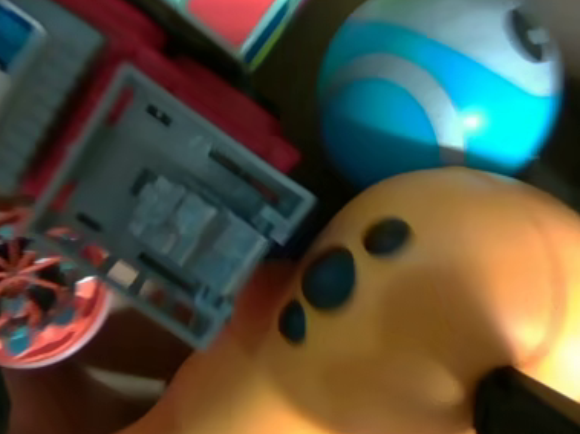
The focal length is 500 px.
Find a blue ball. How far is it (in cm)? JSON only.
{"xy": [439, 86], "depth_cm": 11.0}
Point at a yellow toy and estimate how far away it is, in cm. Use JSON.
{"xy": [456, 281], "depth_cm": 9.0}
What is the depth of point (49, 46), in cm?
10.0
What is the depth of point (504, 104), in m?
0.109
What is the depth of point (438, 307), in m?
0.091
